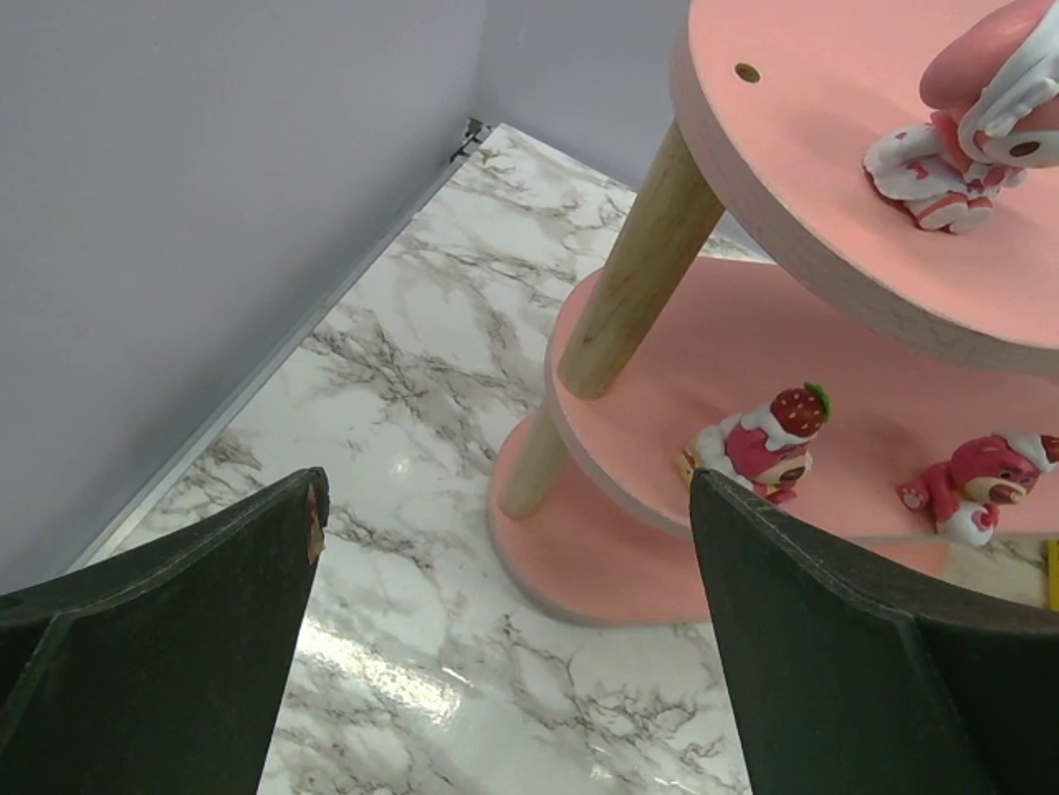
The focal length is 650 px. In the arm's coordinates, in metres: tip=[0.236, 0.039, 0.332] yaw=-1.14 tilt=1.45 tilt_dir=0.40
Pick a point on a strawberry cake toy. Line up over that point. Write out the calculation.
Strawberry cake toy: pixel (990, 90)
Spot straight below the gripper: (402, 696)
Offset right in the picture: about 0.090 m
Offset up in the picture: about 0.069 m
Picture right, in the arm's axes = (cos(yaw), sin(yaw)) = (cos(-1.14), sin(-1.14)) = (0.418, -0.909)
Picture up, in the arm's axes = (-sin(yaw), cos(yaw)) = (0.909, 0.418)
Move = offset right * picture right + offset up * picture up = 0.090 * (0.418, -0.909) + 0.069 * (0.909, 0.418) = (0.100, -0.053) m
Target = tip + move = (0.236, 0.039) + (0.100, -0.053) = (0.336, -0.014) m
Distance to move = sqrt(0.100^2 + (-0.053)^2) = 0.113 m
Lined up before moving (within 0.02 m)? 0.113 >= 0.02, so no
